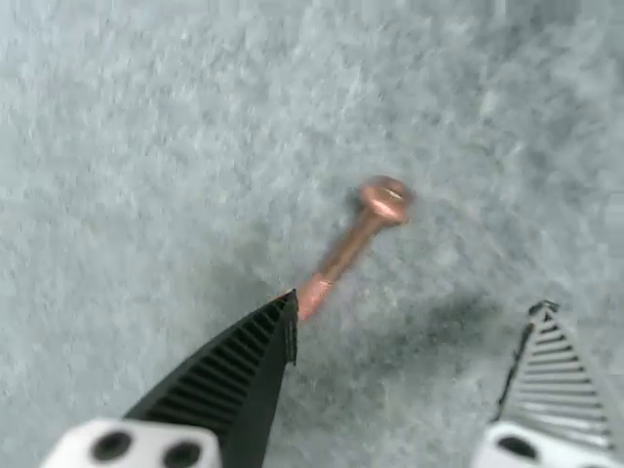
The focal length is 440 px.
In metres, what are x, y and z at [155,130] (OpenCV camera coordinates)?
(-0.080, -0.053, 0.225)

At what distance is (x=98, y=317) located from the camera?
26.9 cm

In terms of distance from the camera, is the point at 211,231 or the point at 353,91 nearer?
the point at 353,91

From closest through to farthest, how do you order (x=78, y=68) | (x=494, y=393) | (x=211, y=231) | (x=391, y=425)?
(x=494, y=393), (x=391, y=425), (x=211, y=231), (x=78, y=68)

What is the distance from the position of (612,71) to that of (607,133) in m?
0.018

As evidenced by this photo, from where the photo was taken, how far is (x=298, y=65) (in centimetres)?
17.9

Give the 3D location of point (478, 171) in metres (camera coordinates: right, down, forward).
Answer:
(0.057, -0.022, 0.151)

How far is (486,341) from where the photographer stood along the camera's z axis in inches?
6.19

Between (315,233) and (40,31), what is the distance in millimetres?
215

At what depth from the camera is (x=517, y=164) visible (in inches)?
5.72

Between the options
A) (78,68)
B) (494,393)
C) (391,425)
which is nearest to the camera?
(494,393)

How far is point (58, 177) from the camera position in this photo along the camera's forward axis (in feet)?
0.886

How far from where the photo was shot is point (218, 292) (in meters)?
0.218

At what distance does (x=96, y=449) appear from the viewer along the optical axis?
0.072 m

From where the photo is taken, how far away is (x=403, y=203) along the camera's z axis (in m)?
0.162

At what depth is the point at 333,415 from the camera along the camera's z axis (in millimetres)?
193

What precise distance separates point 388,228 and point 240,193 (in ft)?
0.239

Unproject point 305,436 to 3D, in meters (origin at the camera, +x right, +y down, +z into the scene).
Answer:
(-0.003, 0.093, 0.203)

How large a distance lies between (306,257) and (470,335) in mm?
72

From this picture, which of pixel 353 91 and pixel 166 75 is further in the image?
pixel 166 75

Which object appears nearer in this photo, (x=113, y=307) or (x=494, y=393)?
(x=494, y=393)

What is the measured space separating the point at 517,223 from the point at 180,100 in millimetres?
160

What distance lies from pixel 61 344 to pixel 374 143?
252mm
